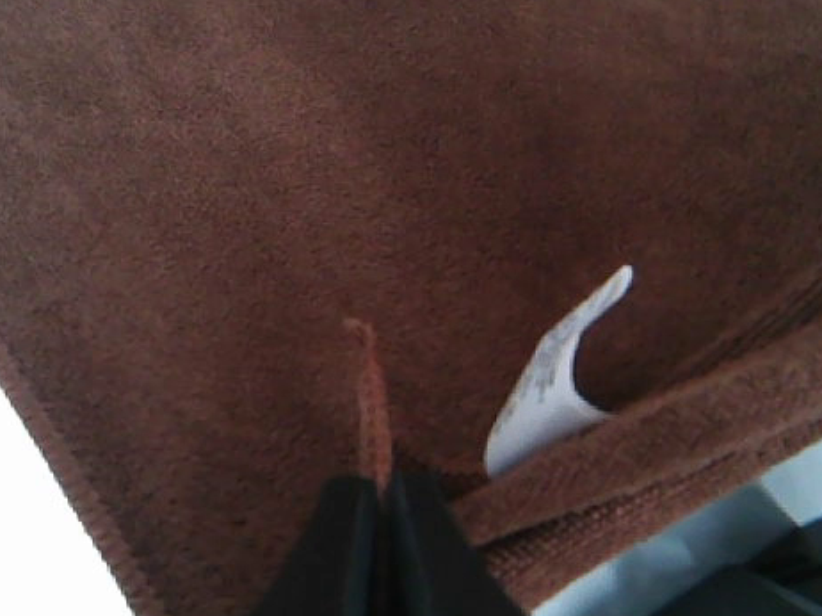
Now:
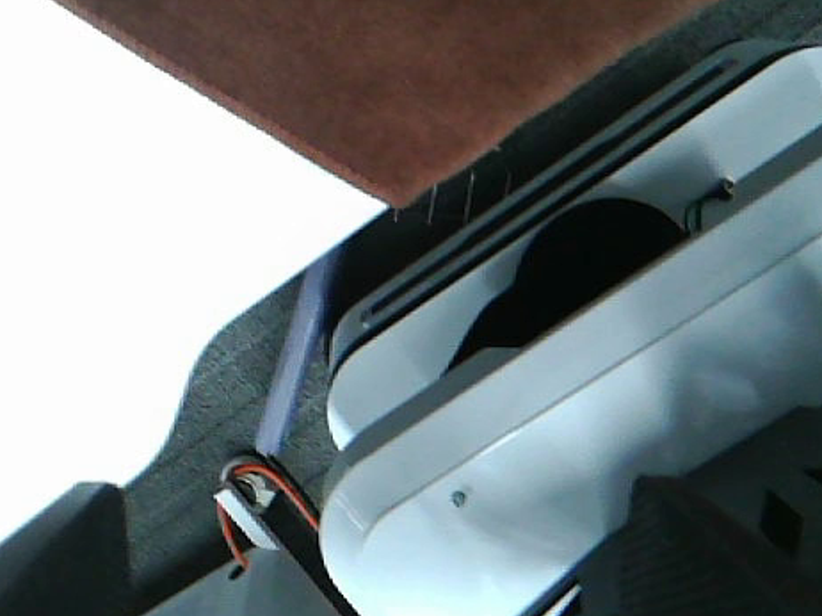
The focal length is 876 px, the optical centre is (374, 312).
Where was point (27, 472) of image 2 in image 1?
out of view
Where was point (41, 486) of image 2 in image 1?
out of view
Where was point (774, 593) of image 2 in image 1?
on the gripper
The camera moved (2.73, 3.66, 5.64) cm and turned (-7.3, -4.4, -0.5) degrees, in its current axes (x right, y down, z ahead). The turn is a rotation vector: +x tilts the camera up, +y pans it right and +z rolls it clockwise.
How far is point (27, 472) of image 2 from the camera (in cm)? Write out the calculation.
Match in image 1: out of view, so can't triangulate
Depth by eye ≈ 30.1 cm
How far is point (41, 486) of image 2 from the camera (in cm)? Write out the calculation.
Match in image 1: out of view, so can't triangulate
Depth by eye ≈ 30.3 cm
